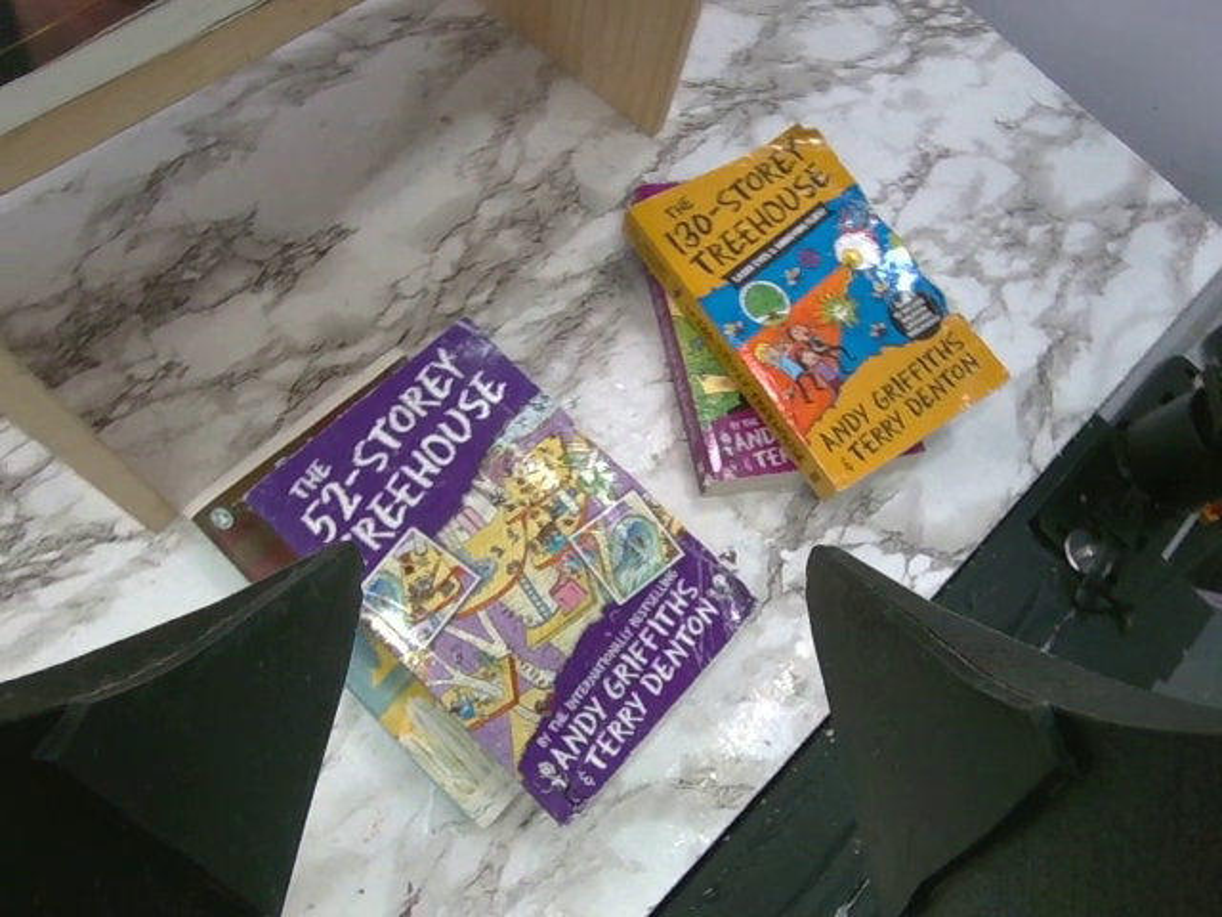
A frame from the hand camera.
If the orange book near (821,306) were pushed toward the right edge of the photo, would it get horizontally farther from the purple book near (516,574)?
yes
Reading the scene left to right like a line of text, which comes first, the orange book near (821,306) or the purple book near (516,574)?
the purple book
